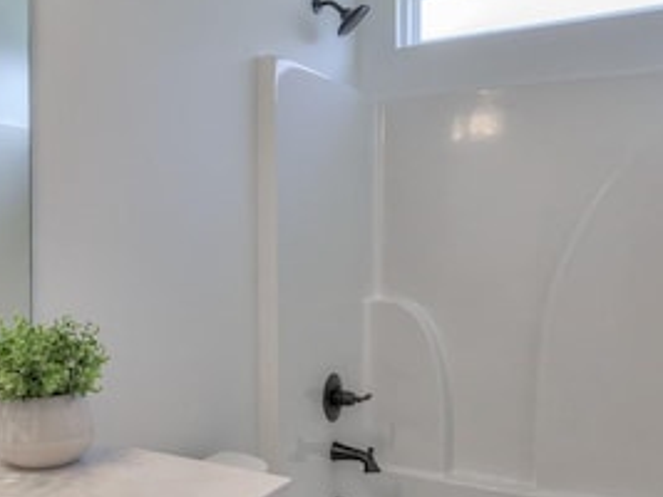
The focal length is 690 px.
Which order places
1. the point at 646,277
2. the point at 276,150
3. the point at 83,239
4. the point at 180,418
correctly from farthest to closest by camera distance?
1. the point at 646,277
2. the point at 276,150
3. the point at 180,418
4. the point at 83,239

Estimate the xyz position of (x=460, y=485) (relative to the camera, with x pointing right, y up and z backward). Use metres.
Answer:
(0.43, -0.83, -2.47)

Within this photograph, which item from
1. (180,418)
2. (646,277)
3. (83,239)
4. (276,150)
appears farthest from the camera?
(646,277)

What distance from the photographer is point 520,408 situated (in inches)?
98.3

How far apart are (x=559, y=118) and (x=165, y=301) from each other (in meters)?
1.55

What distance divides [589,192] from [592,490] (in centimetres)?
98

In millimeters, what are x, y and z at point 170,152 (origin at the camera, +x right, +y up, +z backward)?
(-397, 230, -1627)

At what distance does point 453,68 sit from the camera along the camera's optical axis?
2.63 metres

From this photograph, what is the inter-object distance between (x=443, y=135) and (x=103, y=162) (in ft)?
4.91

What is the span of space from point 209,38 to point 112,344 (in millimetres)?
846

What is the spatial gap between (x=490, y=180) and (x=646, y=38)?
65 cm

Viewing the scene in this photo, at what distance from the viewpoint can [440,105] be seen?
2.60 metres

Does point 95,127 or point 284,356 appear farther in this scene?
point 284,356

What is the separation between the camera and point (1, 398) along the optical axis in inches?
39.8

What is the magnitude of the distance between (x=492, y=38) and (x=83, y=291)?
5.99 feet

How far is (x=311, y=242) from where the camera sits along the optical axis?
7.31 feet

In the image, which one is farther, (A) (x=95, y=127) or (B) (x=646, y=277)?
(B) (x=646, y=277)

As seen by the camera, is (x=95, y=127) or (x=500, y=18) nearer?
(x=95, y=127)

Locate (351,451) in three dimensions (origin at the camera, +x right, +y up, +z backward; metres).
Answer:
(0.05, -0.67, -2.31)

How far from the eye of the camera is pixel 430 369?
8.47 ft

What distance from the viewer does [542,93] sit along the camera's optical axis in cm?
249

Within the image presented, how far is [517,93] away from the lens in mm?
2515

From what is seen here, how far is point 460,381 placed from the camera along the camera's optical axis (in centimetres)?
256
